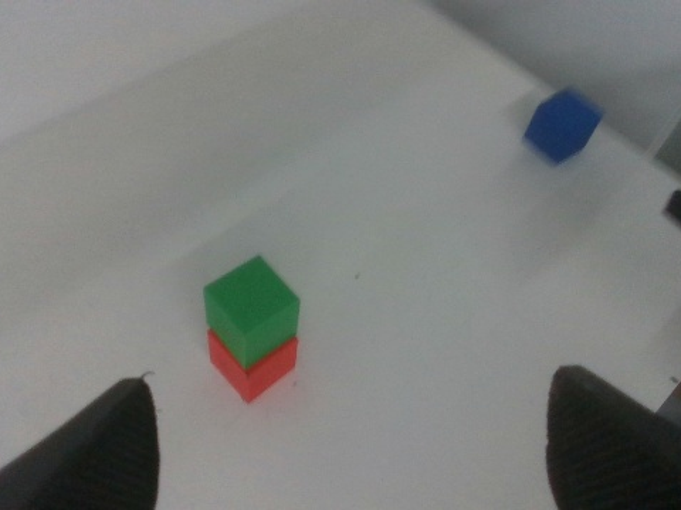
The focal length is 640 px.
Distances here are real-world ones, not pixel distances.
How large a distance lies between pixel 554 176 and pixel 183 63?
1.438ft

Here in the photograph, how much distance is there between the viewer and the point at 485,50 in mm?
816

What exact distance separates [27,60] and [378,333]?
1.379 ft

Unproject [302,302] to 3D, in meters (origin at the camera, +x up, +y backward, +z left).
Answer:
(-0.043, -0.577, 0.034)

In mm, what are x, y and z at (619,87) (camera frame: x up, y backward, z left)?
(224, -868, -372)

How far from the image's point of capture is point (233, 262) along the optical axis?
600 mm

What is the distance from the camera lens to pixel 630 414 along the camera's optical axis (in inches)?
3.79

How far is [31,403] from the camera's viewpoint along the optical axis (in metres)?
0.50

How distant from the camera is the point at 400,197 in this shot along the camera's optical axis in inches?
25.91

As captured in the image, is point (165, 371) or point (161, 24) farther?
point (161, 24)

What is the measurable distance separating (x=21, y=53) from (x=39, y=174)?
0.12 meters

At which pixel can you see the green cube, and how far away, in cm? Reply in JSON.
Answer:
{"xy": [251, 301], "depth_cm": 43.5}

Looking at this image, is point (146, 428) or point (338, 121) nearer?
point (146, 428)

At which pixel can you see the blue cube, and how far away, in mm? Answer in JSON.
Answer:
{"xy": [562, 123], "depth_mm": 682}

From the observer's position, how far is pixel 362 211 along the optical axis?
64.5 cm

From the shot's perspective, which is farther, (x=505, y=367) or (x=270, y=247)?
(x=270, y=247)

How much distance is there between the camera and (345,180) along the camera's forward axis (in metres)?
0.67

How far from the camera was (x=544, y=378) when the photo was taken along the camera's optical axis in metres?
0.55

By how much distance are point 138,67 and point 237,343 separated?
0.40 metres
